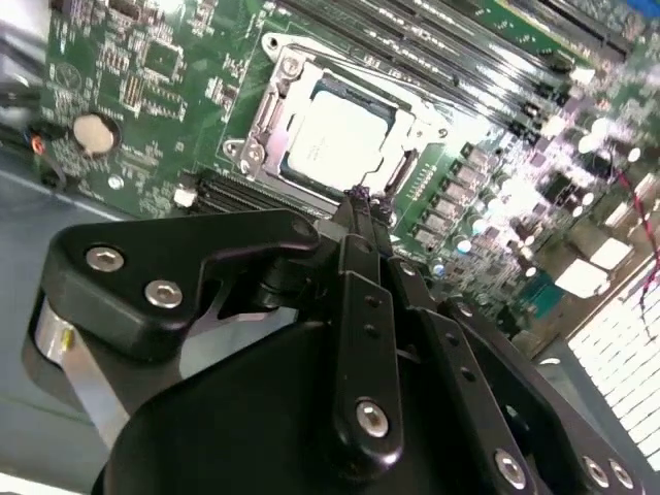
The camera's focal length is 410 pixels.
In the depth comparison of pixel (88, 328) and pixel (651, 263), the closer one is pixel (88, 328).
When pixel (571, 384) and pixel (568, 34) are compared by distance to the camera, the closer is pixel (568, 34).
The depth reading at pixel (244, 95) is 0.201 metres.
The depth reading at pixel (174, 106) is 0.205 metres.
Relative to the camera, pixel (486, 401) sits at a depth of 0.077 metres.
